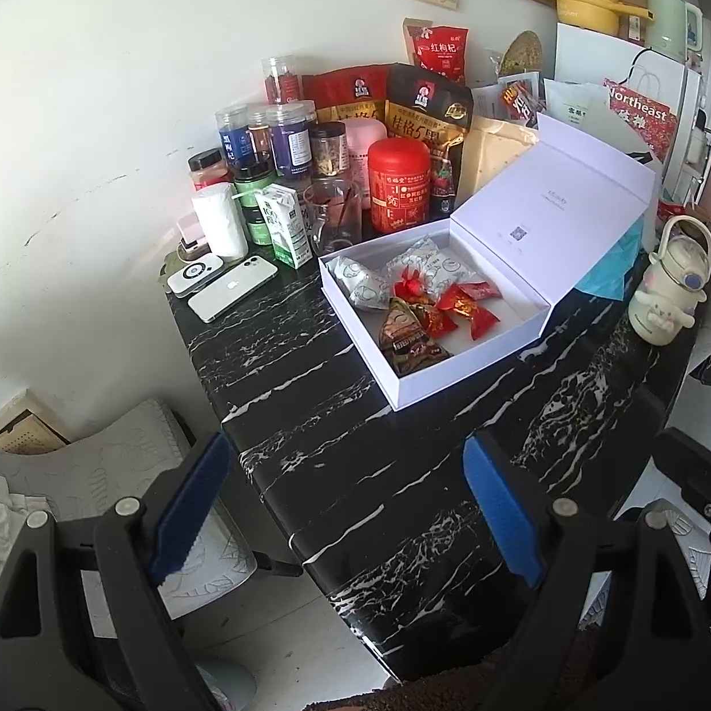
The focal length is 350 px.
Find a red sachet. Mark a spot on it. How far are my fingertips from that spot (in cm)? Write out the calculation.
Where the fingertips would meet: at (347, 427), depth ≈ 13.1 cm
Red sachet: at (452, 300), depth ≈ 43.0 cm
Forward = object depth - fingertip depth = 43.0 - 13.1 = 29.9 cm
Right of the fingertips ≈ 13.3 cm
Down from the fingertips ≈ -8.0 cm
Distance = √(forward² + right² + down²) = √(29.9² + 13.3² + (-8.0)²) = 33.7 cm
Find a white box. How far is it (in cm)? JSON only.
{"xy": [574, 194], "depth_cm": 39.5}
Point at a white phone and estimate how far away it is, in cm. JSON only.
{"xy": [255, 271], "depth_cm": 54.3}
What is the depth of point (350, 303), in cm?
41.9
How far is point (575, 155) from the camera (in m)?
0.404
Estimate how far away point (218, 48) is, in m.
0.421
